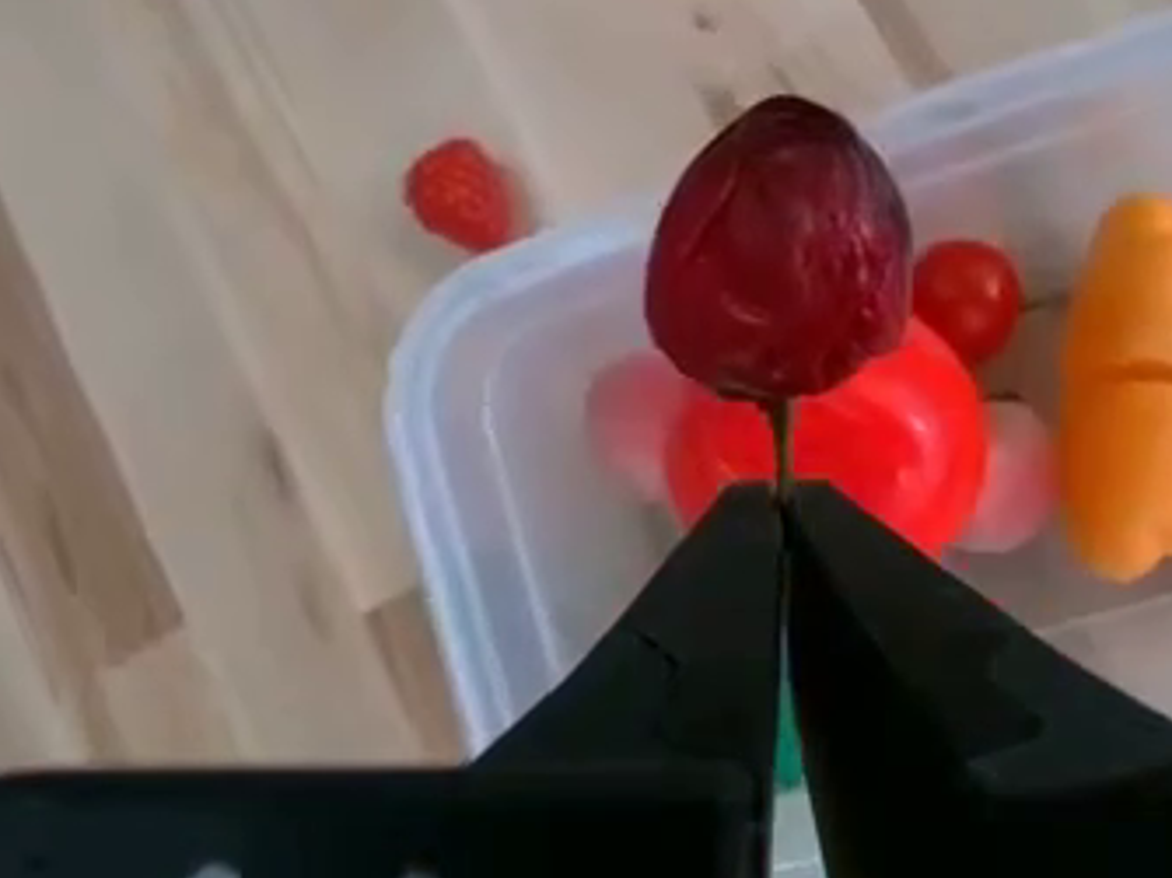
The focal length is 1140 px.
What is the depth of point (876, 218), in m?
0.102
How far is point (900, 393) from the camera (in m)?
0.190
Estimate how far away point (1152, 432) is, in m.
0.206
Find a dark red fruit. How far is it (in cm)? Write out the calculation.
Pixel: (774, 253)
Endpoints: (696, 385), (870, 148)
Apparent size = sqrt((870 - 696)^2 + (385 - 148)^2) = 294 px
True size ≈ 2.7 cm
Distance from the camera = focal length * true size / apparent size = 1140 * 2.7 / 294 = 10.5 cm
